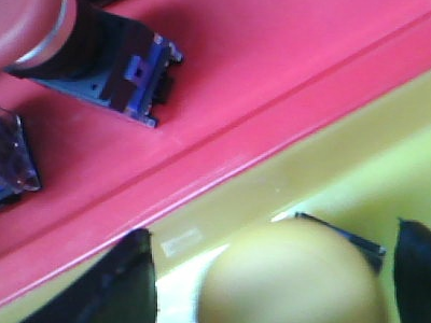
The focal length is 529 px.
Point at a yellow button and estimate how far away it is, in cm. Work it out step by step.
Location: (290, 305)
Endpoints: (197, 303), (384, 303)
Span in pixels = 384 - 197 = 187 px
Actual span ≈ 3.7 cm
Depth = focal length × actual span / span in pixels = 529 × 3.7 / 187 = 10.5 cm
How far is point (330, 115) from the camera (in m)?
0.156
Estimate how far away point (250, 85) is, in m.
0.194
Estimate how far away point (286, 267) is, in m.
0.104
